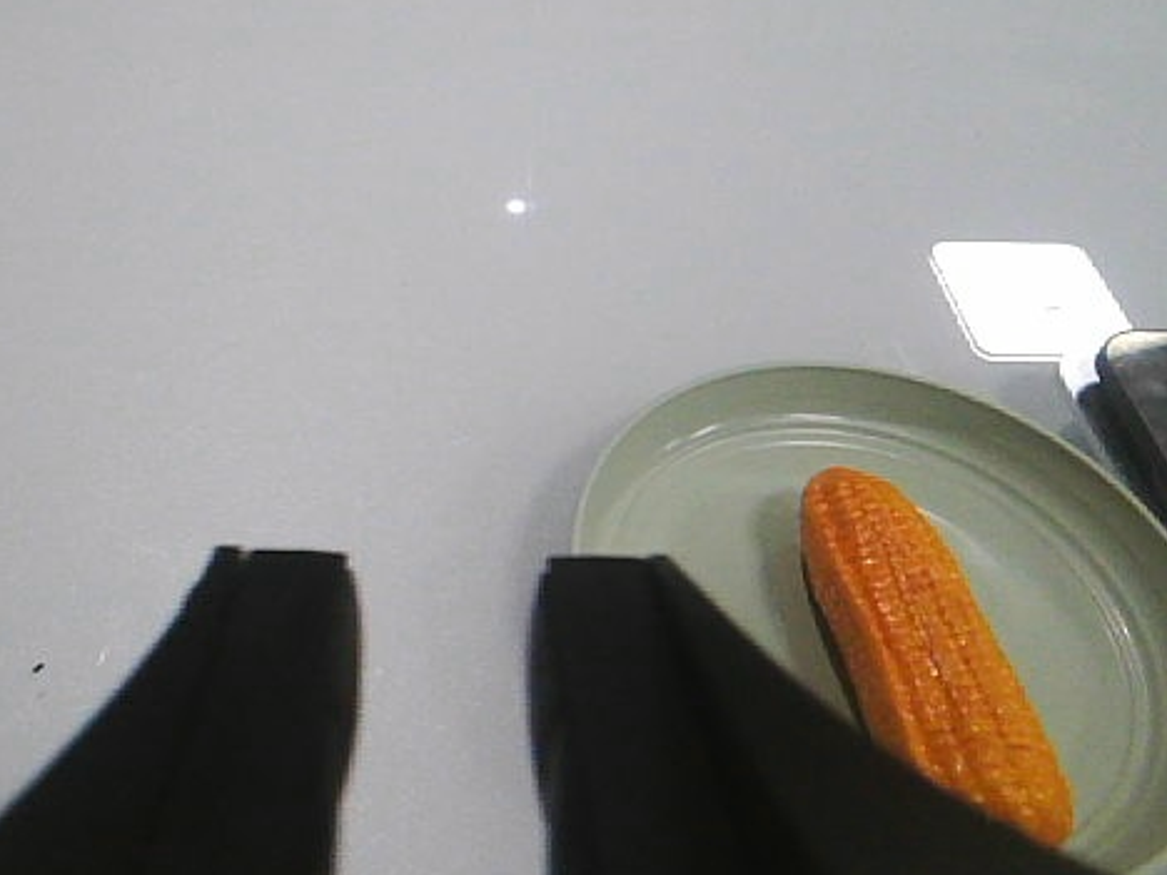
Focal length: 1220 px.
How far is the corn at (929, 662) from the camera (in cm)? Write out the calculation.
Actual size: about 4.2 cm
Edge pixels: (856, 701), (991, 631)
Size in the image = sqrt((991 - 856)^2 + (701 - 631)^2) = 152 px
Depth = focal length * actual size / size in the image = 1220 * 4.2 / 152 = 33.7 cm
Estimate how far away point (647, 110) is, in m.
0.625
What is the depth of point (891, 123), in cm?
62.8
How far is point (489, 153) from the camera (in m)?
0.590
